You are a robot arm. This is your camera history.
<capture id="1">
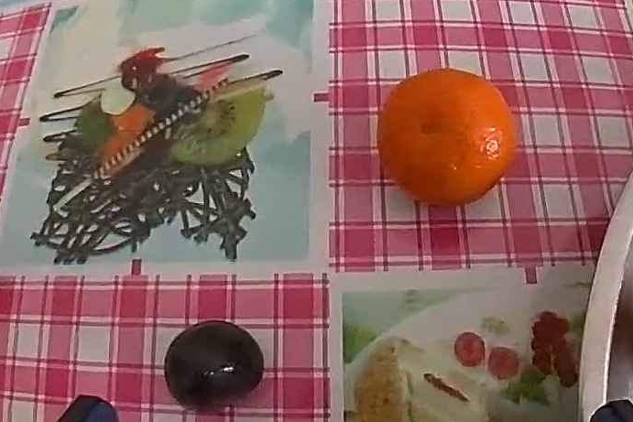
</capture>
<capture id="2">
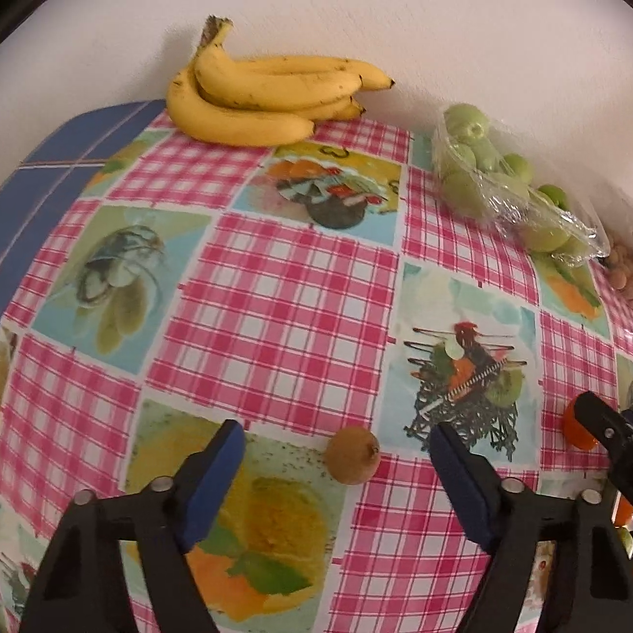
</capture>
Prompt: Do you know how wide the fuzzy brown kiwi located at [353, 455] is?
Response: Approx. 2.5 centimetres.

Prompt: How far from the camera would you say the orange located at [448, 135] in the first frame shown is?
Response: Approx. 14.6 centimetres.

